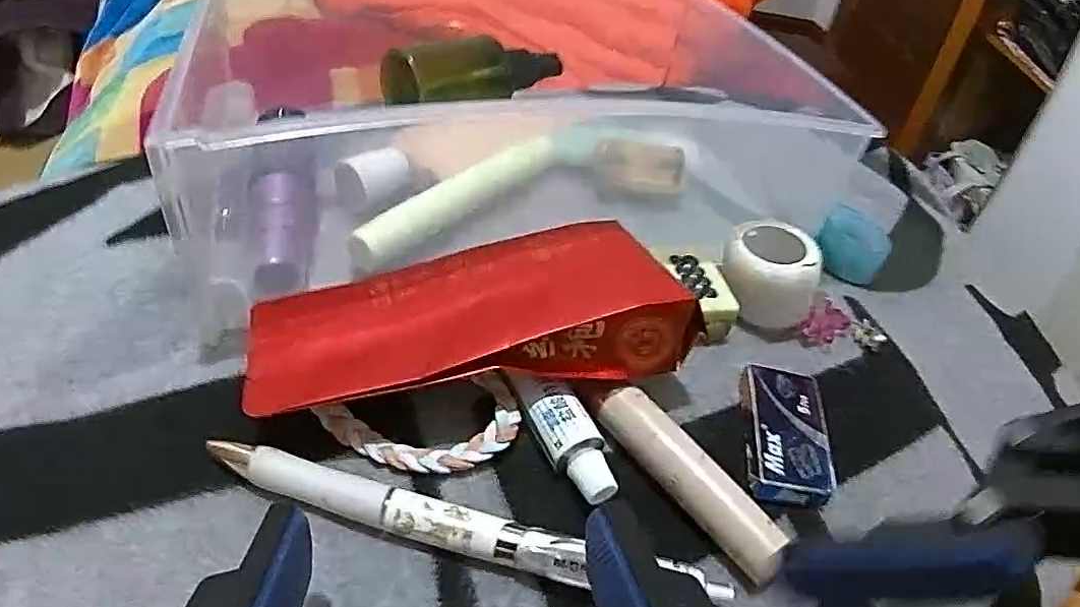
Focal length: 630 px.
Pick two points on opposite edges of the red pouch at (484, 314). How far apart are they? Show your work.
Actual size: about 12.9 cm
Endpoints: (246, 337), (692, 294)
Size in pixels = sqrt((692 - 246)^2 + (337 - 294)^2) = 448 px
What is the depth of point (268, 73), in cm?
27.6
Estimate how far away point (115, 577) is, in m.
0.14
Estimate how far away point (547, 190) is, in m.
0.18
